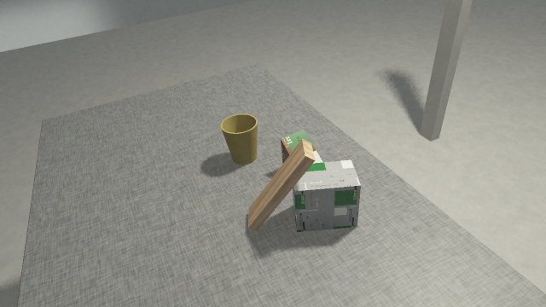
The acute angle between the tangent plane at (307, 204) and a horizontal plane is 90°.
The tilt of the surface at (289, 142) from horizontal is 34°.
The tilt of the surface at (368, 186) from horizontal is 0°.
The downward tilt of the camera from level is 37°.
